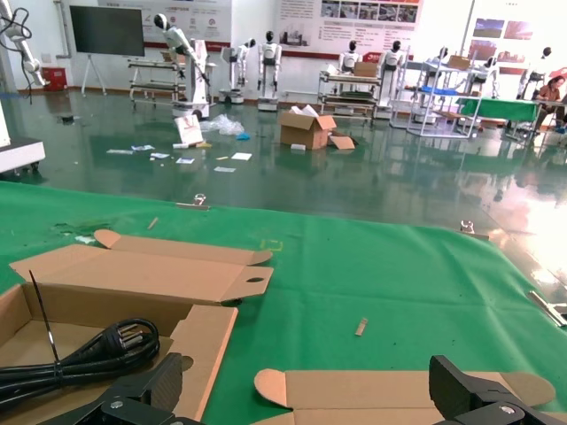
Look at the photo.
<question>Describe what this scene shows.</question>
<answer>A table covered in green cloth holds open cardboard boxes, with a bundled black cable in the one on the left. Dark gripper parts show at the bottom edge. Beyond the table is a large room with a shiny green floor, several robots, carts, posters on the wall and some litter on the floor.</answer>
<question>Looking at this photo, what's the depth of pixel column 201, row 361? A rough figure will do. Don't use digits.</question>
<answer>three hundred eleven millimetres</answer>
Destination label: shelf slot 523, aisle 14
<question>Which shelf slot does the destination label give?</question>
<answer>The label gives shelf slot 523.</answer>
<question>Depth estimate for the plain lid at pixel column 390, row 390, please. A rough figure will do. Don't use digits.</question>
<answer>three hundred sixty-three millimetres</answer>
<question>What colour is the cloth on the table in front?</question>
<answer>Green.</answer>
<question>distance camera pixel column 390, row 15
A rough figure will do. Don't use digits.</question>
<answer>five thousand two hundred ninety-nine millimetres</answer>
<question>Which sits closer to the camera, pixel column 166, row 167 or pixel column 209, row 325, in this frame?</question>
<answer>pixel column 209, row 325</answer>
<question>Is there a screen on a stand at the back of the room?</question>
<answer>Yes, a dark screen stands at the back on the left.</answer>
